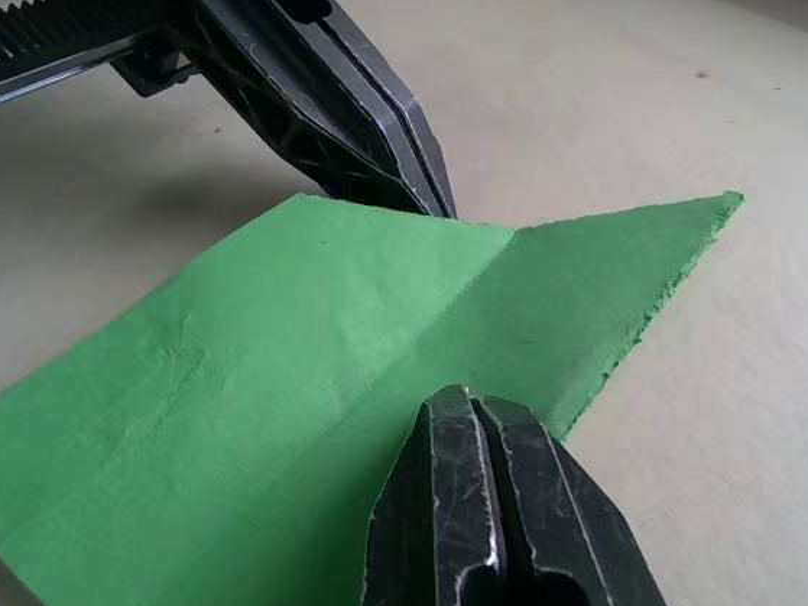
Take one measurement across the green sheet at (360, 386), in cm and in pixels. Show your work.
Real size ~ 13.3 cm
Edges: (46, 604), (611, 214)
Apparent size = sqrt((611 - 46)**2 + (604 - 214)**2) = 687 px
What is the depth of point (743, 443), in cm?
10.0
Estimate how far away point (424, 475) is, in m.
0.071
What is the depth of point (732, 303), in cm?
12.0
